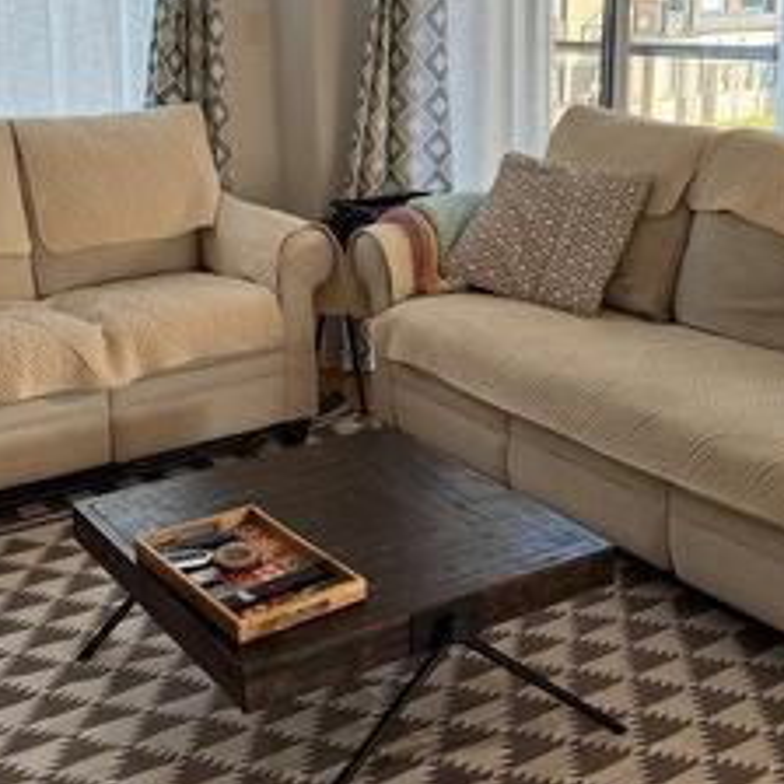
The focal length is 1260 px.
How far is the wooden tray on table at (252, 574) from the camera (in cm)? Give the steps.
Endpoints: (138, 542), (367, 598)
Real span: about 39.4 cm
Apparent span = sqrt((367 - 138)^2 + (598 - 542)^2) = 236 px
Depth = focal length * real span / apparent span = 1260 * 39.4 / 236 = 210.4 cm
